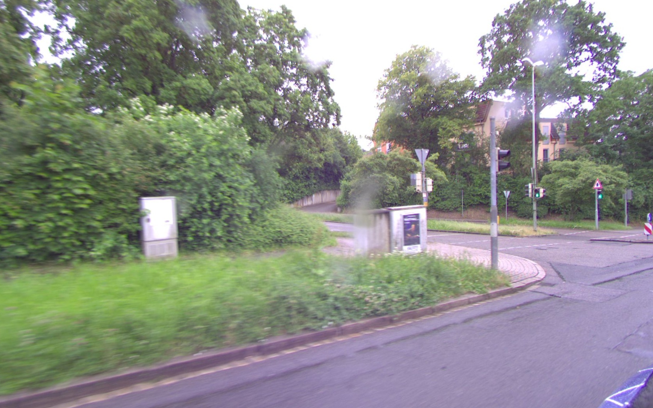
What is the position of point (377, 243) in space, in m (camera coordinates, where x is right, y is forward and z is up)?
(1.03, 7.97, -0.78)

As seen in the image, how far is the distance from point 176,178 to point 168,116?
2232 mm

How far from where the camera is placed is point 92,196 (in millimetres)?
7894

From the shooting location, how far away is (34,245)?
740cm

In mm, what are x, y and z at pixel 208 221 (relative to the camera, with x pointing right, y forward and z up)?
(-2957, 9586, -414)

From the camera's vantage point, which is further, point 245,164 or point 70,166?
point 245,164

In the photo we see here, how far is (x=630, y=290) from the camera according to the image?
25.0 feet

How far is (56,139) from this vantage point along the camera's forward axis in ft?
24.6

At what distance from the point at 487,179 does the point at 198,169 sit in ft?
132

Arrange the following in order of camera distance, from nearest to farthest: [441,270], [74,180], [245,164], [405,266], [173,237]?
1. [405,266]
2. [441,270]
3. [74,180]
4. [173,237]
5. [245,164]

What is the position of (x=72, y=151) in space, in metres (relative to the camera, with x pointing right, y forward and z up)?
(-5.53, 8.21, 1.11)

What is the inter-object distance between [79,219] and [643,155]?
183 feet

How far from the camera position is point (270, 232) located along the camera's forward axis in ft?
37.0

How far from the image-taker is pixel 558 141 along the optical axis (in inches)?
2002

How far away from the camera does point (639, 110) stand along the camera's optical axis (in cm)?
4683

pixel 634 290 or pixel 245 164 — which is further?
pixel 245 164

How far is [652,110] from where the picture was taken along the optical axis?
147 ft

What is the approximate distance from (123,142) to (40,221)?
102 inches

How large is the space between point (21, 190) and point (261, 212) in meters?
6.15

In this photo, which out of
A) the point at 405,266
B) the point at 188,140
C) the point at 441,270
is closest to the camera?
the point at 405,266

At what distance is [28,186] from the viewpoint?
7.23 m

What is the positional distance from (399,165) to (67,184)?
27.1 meters

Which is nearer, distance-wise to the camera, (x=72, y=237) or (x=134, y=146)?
(x=72, y=237)
